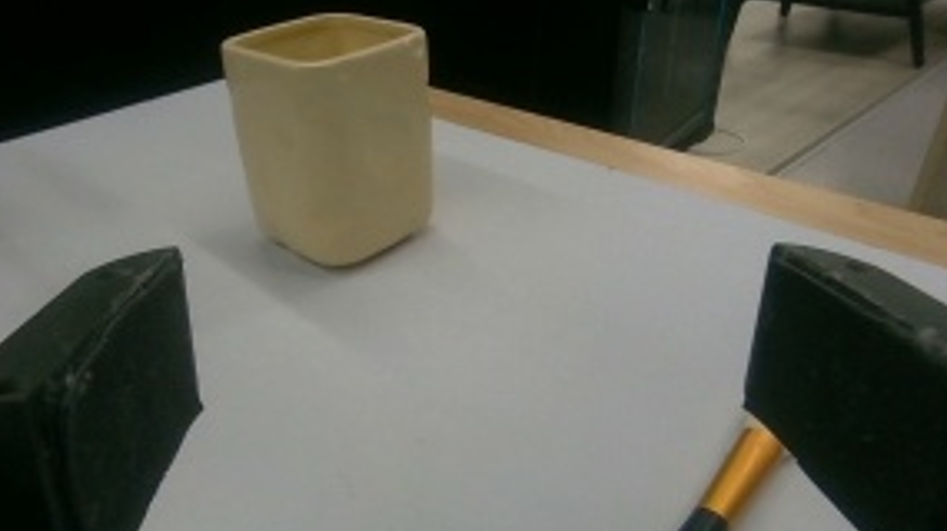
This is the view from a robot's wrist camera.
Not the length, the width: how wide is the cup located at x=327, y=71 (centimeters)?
9.8 cm
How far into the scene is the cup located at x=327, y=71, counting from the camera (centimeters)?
32.1 cm
